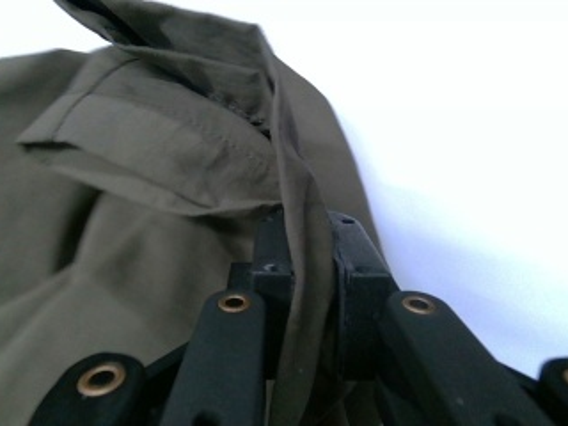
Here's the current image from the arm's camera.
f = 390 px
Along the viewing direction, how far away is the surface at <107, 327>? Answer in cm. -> 12.4 cm
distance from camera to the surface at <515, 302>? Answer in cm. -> 15.1 cm
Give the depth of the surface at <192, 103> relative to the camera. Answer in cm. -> 15.9 cm
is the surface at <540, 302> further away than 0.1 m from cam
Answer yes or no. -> yes
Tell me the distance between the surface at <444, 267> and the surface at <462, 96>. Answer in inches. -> 4.1 in
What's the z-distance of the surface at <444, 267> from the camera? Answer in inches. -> 6.3 in
